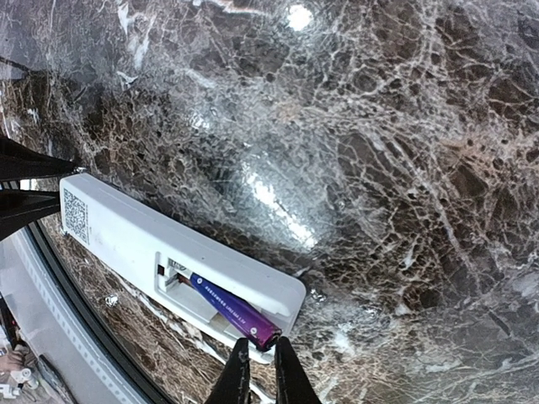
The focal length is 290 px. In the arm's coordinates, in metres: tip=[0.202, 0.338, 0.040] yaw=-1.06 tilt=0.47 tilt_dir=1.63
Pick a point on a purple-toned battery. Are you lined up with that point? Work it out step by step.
Purple-toned battery: pixel (258, 330)
Where the gripper would land: (262, 348)
Offset right in the picture ≈ -0.002 m
Offset up in the picture ≈ 0.007 m
Picture right, in the arm's axes = (cos(yaw), sin(yaw)) = (cos(-1.06), sin(-1.06)) = (0.489, -0.872)
Picture up, in the arm's axes = (-sin(yaw), cos(yaw)) = (0.872, 0.489)
Move = offset right · picture right + offset up · picture up = -0.002 · (0.489, -0.872) + 0.007 · (0.872, 0.489) = (0.005, 0.005) m
Target = tip + move = (0.202, 0.338) + (0.005, 0.005) = (0.207, 0.343) m
Length of the move = √(0.005² + 0.005²) = 0.007 m
Lined up (within 0.02 m)? 0.007 < 0.02, so yes
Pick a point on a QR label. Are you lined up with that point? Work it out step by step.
QR label: pixel (76, 209)
Where the gripper would land: (262, 348)
Offset right in the picture ≈ -0.116 m
Offset up in the picture ≈ 0.037 m
Picture right, in the arm's axes = (cos(yaw), sin(yaw)) = (cos(-1.06), sin(-1.06)) = (0.489, -0.872)
Picture up, in the arm's axes = (-sin(yaw), cos(yaw)) = (0.872, 0.489)
Move = offset right · picture right + offset up · picture up = -0.116 · (0.489, -0.872) + 0.037 · (0.872, 0.489) = (-0.024, 0.119) m
Target = tip + move = (0.202, 0.338) + (-0.024, 0.119) = (0.178, 0.457) m
Length of the move = √((-0.024)² + 0.119²) = 0.121 m
Lined up (within 0.02 m)? 0.121 ≥ 0.02, so no
